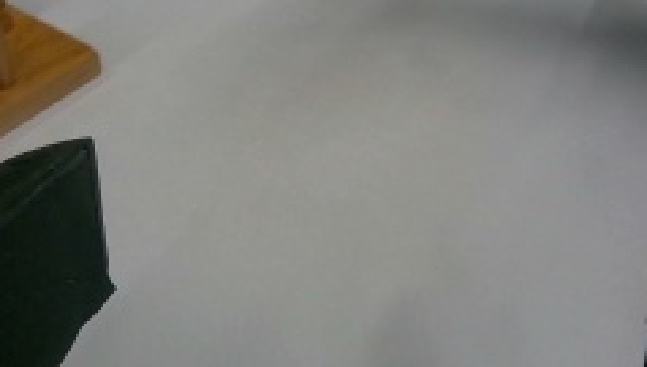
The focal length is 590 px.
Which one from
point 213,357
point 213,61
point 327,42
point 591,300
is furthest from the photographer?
point 327,42

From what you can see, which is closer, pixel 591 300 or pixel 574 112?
pixel 591 300

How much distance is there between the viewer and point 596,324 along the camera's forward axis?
23.0cm

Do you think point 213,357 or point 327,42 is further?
point 327,42

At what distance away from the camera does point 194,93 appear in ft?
0.982

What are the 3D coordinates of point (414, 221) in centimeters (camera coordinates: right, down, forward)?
(4.0, 1.6, 25.7)

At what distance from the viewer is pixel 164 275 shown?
0.746 ft

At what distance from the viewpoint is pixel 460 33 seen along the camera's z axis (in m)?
0.365

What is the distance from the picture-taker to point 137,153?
0.267 metres

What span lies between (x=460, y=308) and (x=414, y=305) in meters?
0.018

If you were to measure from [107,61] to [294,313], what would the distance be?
17.6 centimetres

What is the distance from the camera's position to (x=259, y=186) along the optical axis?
26.2cm

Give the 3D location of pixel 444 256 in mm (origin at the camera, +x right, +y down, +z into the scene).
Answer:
(50, 30, 246)

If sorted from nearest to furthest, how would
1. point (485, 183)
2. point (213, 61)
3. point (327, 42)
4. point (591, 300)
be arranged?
point (591, 300), point (485, 183), point (213, 61), point (327, 42)

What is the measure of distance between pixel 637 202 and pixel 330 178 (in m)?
0.146

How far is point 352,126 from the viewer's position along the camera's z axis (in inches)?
11.61

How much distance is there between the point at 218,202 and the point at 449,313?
104mm

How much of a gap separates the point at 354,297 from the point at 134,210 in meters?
0.097

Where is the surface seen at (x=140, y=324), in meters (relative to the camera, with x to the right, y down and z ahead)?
(-0.064, 0.049, 0.213)

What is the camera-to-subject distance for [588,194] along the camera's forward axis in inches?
10.94

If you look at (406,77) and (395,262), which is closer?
(395,262)

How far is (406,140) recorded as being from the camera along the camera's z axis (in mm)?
292

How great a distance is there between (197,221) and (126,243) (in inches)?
1.12
